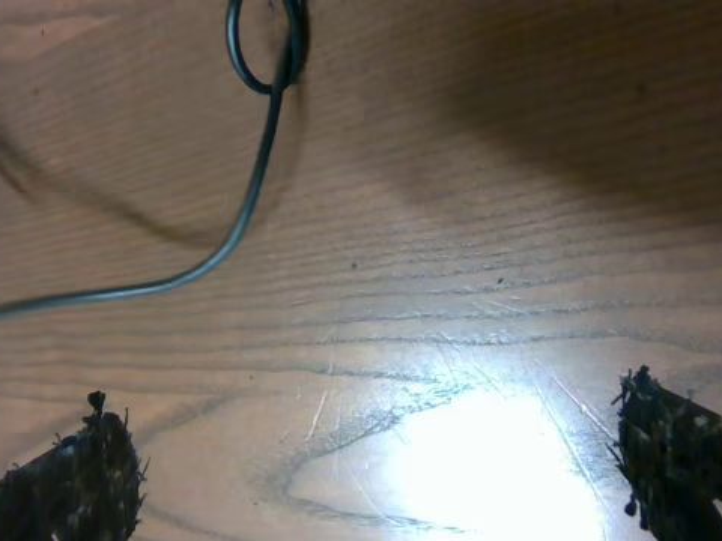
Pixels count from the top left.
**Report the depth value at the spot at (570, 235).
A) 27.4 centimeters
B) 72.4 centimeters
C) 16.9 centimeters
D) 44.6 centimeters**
C)

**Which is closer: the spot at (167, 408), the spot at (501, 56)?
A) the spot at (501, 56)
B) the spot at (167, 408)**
A)

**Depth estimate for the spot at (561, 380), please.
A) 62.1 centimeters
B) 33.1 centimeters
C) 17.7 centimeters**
C)

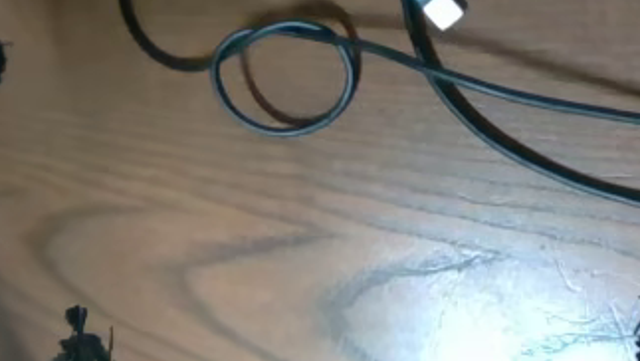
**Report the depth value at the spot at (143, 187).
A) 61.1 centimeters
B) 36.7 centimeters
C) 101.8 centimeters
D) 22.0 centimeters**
B)

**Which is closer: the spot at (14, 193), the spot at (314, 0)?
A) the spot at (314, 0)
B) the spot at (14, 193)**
A)

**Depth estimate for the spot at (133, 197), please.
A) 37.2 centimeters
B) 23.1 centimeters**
A)

